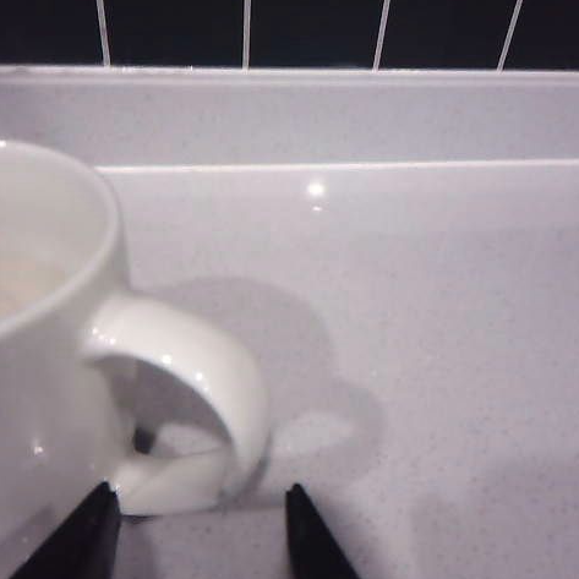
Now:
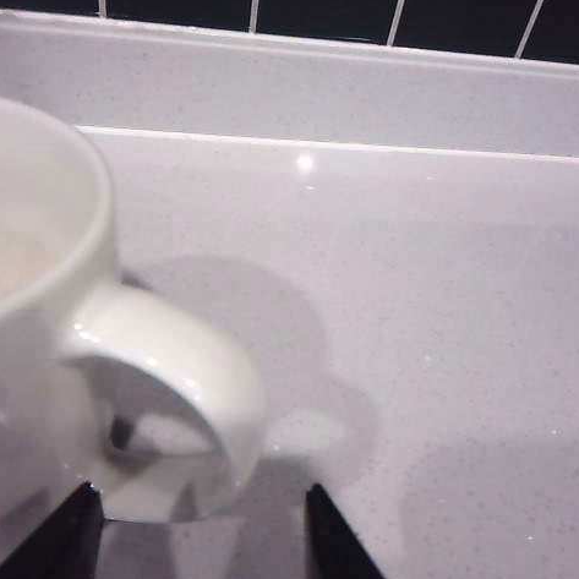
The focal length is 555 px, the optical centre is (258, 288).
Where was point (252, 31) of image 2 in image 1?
[246, 67]
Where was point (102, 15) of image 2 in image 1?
[106, 64]
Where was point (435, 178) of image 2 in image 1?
[431, 189]
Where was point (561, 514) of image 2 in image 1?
[564, 495]
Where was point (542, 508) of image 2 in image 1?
[546, 490]
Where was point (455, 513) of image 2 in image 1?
[462, 498]
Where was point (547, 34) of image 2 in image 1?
[527, 44]
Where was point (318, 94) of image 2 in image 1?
[313, 120]
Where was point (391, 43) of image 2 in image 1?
[376, 67]
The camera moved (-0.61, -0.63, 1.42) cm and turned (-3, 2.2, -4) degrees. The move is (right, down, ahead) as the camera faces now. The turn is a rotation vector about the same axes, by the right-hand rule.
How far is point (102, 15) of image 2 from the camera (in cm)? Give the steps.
Same point in image 1: (106, 64)
Lens distortion: small
Corrected for the turn = (106, 64) rotated by (3, -2.2, 4) degrees = (97, 15)
Shift in x = 97 - 102 = -5 px, too small to triangulate
Estimated depth: about 28.6 cm
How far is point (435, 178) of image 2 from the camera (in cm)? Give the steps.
Same point in image 1: (431, 189)
Lens distortion: small
Corrected for the turn = (431, 189) rotated by (3, -2.2, 4) degrees = (417, 172)
Shift in x = 417 - 435 = -18 px
Pixels from centre = 417 - 258 = 159 px
Depth = (focal length * move right - pixels from centre * move ahead) / shift = (555 * (-0.61) - 159 * 1.42) / (-18) = (-338.55 - 225.78) / (-18) = -564.33 / (-18) = 31.4 cm
